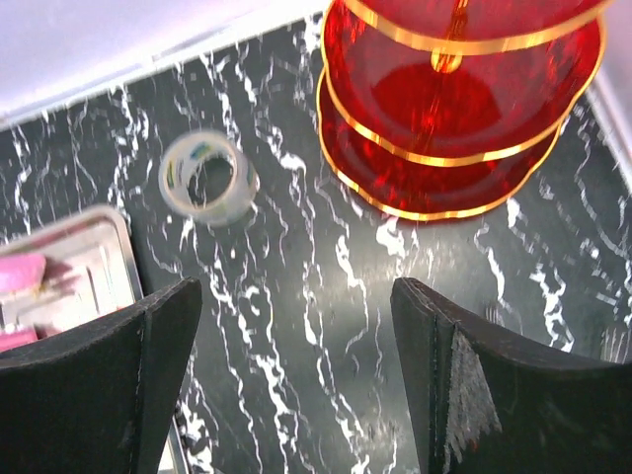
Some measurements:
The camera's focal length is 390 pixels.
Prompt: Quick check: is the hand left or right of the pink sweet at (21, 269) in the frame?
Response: Right.

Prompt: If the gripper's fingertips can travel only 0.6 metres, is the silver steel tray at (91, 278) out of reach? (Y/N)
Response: N.

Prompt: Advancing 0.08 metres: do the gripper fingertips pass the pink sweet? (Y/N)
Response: N.

